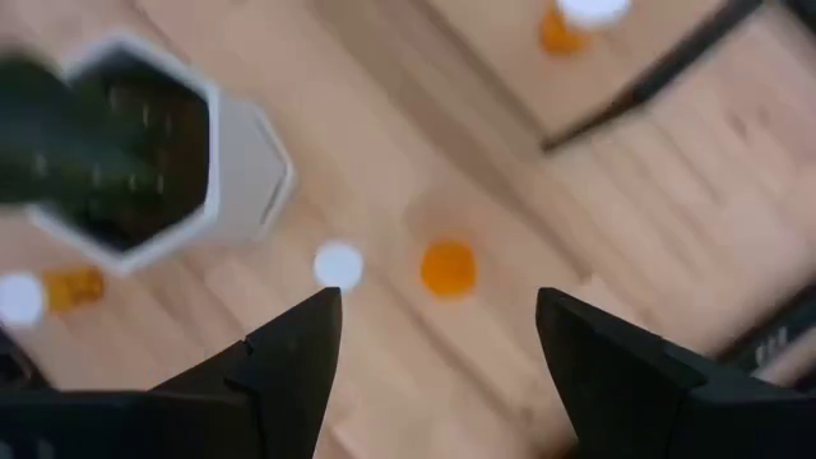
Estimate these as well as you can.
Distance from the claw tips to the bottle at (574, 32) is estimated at twenty-four centimetres.
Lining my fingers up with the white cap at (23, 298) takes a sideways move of thirty-three centimetres to the left.
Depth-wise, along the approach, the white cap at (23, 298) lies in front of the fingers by twenty centimetres.
